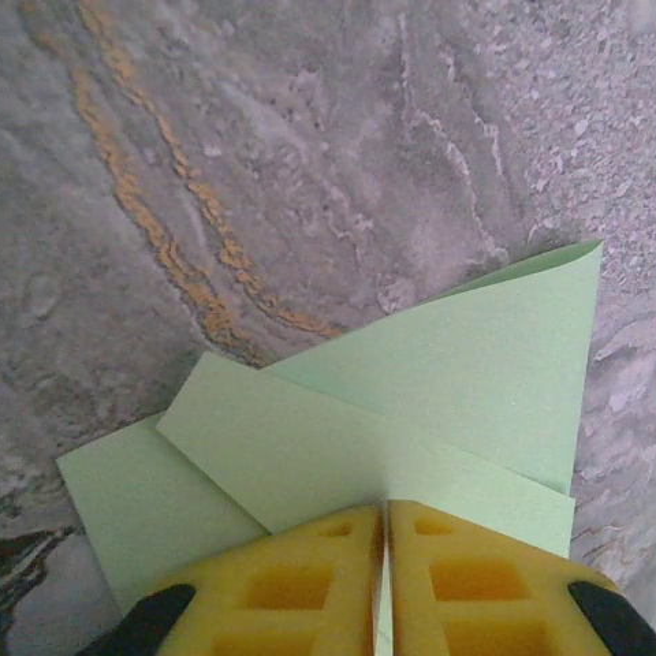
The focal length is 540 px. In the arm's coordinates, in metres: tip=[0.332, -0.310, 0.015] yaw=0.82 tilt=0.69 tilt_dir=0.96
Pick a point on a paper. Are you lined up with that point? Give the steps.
Paper: pixel (152, 513)
Spot straight below the gripper: (376, 529)
Error right in the picture ≈ -0.035 m
Error up in the picture ≈ 0.023 m
Picture right, in the arm's axes = (cos(yaw), sin(yaw)) = (cos(0.82), sin(0.82)) = (0.682, 0.731)
Picture up, in the arm's axes = (-sin(yaw), cos(yaw)) = (-0.731, 0.682)
Move = error right * picture right + error up * picture up = -0.035 * (0.682, 0.731) + 0.023 * (-0.731, 0.682) = (-0.041, -0.010) m
Goal = tip + move = (0.332, -0.310) + (-0.041, -0.010) = (0.291, -0.320) m
Length of the move = sqrt((-0.041)^2 + (-0.010)^2) = 0.042 m
Lined up (within 0.02 m)? 0.042 >= 0.02, so no
